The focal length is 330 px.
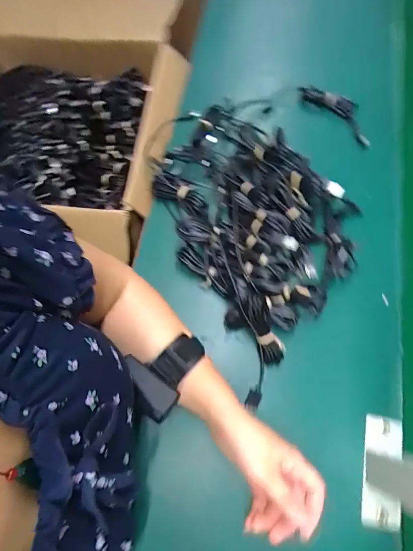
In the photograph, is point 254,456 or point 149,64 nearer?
point 254,456

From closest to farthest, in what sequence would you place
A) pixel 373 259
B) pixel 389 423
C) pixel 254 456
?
pixel 254 456
pixel 389 423
pixel 373 259

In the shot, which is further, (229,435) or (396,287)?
(396,287)

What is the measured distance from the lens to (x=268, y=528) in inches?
12.39

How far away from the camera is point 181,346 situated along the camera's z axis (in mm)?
354

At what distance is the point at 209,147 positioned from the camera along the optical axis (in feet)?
1.592

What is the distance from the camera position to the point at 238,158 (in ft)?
1.525

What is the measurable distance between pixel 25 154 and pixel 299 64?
830 millimetres

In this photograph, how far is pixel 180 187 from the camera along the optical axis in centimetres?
46.5

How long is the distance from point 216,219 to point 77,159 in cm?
33.6

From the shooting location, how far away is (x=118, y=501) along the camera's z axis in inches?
9.91

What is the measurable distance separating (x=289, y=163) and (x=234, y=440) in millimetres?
332

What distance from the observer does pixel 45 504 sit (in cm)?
19.8

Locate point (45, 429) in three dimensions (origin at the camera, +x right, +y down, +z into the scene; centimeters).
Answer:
(-10.0, 9.6, 20.7)

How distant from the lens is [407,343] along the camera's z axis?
0.658m

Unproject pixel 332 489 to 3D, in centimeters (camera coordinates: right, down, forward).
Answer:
(17.3, 29.3, 45.7)

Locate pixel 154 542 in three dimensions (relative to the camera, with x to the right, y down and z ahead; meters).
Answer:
(-0.070, 0.363, 0.455)

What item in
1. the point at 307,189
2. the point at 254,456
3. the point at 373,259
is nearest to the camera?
the point at 254,456

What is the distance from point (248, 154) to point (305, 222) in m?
0.124

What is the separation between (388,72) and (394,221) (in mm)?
745

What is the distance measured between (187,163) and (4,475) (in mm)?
408

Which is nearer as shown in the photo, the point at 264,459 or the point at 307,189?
the point at 264,459

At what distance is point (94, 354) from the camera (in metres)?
0.263
